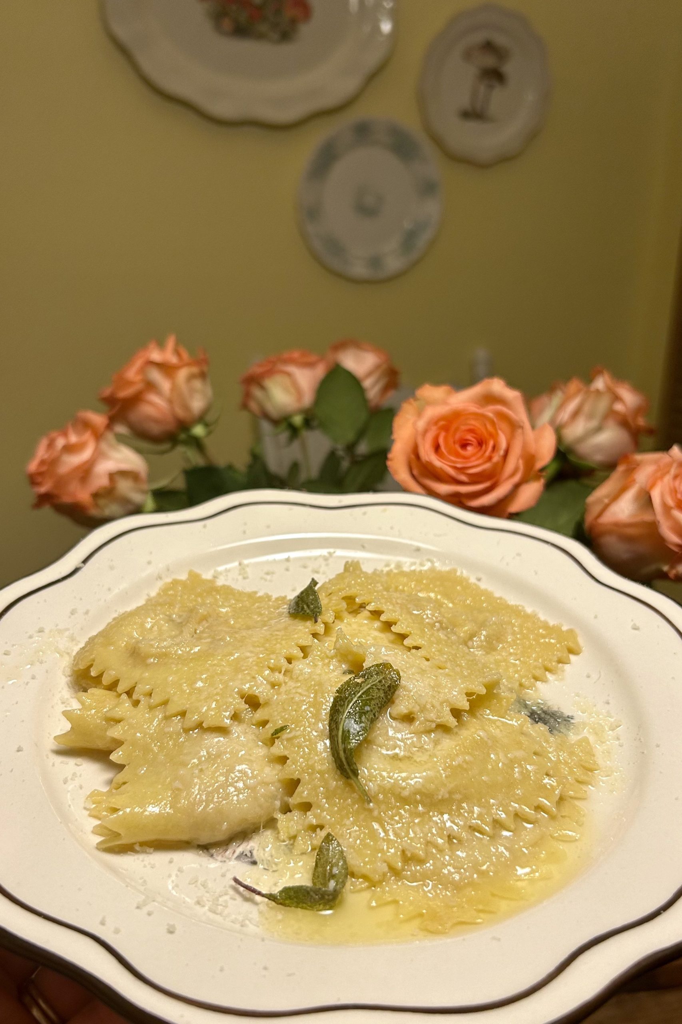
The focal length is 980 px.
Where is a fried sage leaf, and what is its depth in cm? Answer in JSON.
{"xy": [358, 715], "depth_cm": 36.9}
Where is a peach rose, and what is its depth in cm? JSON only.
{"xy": [472, 449], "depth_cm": 49.2}
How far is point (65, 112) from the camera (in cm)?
70.8
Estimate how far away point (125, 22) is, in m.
0.69
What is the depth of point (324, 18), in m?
0.73
